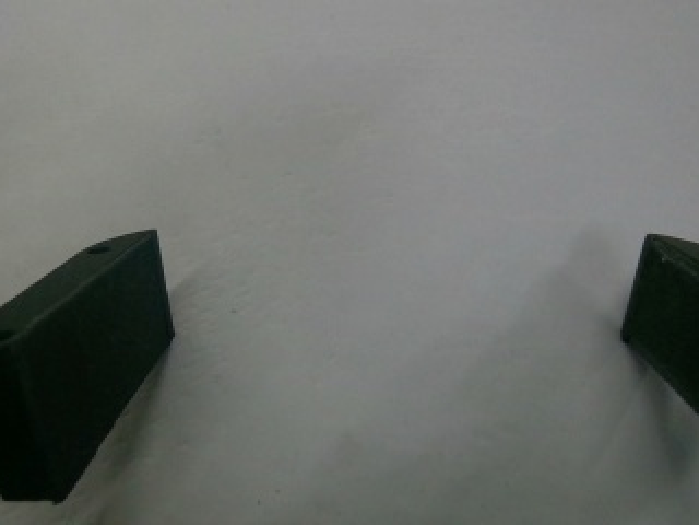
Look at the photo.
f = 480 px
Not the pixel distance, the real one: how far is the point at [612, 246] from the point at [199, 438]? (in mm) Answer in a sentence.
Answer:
Going straight from the point at [612, 246] to the point at [199, 438] covers 96 mm.
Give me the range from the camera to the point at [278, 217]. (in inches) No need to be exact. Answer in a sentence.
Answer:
The estimated depth of the point at [278, 217] from the camera is 4 in.
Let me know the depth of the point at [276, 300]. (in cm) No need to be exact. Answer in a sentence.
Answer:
Relative to the camera, the point at [276, 300] sits at a depth of 10 cm.
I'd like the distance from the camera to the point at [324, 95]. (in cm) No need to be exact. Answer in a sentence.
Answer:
From where the picture was taken, the point at [324, 95] is about 12 cm away.
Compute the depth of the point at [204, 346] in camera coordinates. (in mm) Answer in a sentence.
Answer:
The depth of the point at [204, 346] is 96 mm.
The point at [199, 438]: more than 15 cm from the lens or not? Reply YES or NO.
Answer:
NO
